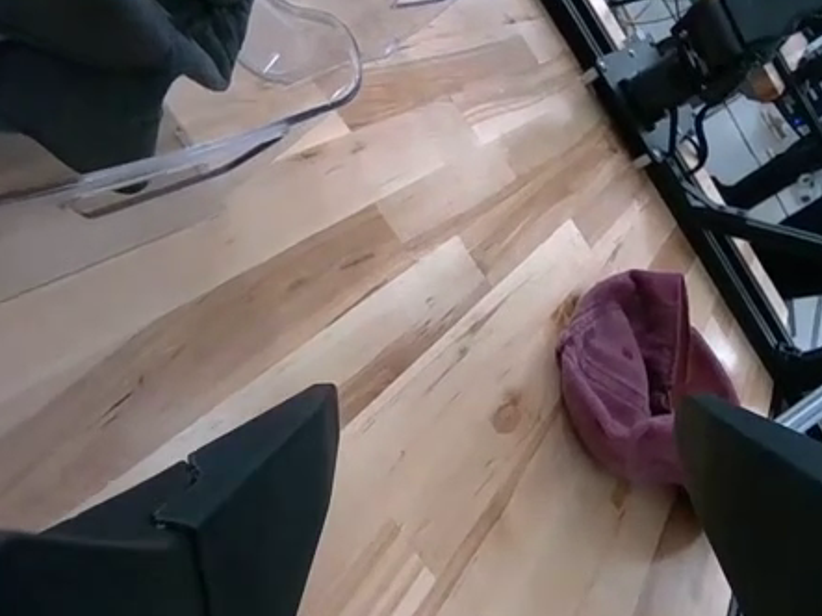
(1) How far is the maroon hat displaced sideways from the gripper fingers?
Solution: right 122 mm
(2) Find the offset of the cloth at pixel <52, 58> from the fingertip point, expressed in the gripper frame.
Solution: left 120 mm / up 65 mm / forward 73 mm
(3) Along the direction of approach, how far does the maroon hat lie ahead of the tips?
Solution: 332 mm
